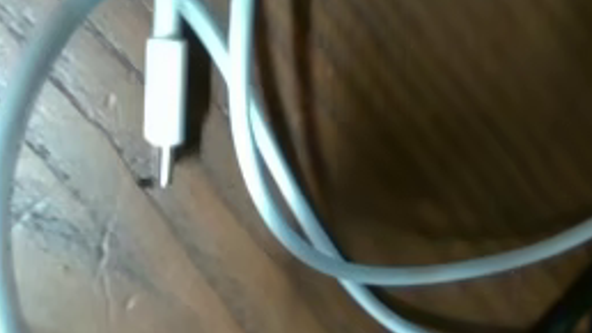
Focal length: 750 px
The distance from the camera to the surface at column 184, row 189 is 13.2 cm.
Measured from the camera, the surface at column 347, row 40 is 12.7 cm away.
The camera's distance to the surface at column 531, row 233 comes out to 13.8 cm.
The surface at column 476, row 299 lies at roughly 14.0 cm from the camera.
